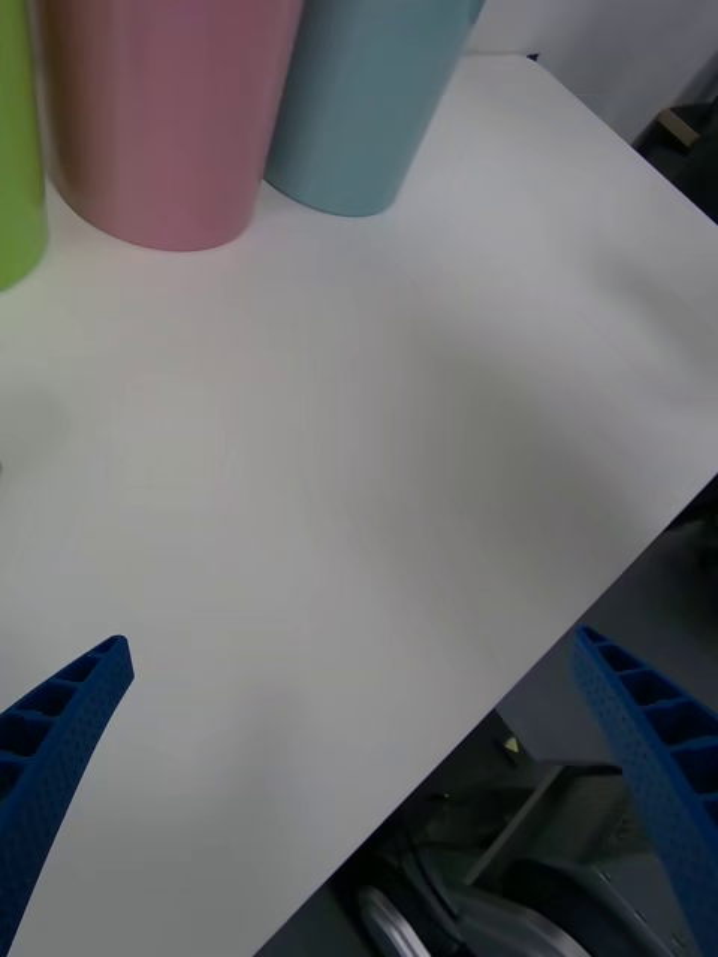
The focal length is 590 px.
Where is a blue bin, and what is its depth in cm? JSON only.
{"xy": [358, 97], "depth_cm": 42.2}
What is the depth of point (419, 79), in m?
0.424
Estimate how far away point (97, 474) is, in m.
0.307
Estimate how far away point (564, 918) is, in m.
0.416
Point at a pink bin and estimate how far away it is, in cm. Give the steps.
Pixel: (160, 124)
Edge pixels: (50, 124), (272, 124)
Apparent size = 272 − 50 = 222 px
Actual size ≈ 13.7 cm
Distance = focal length × actual size / apparent size = 590 × 13.7 / 222 = 36.4 cm
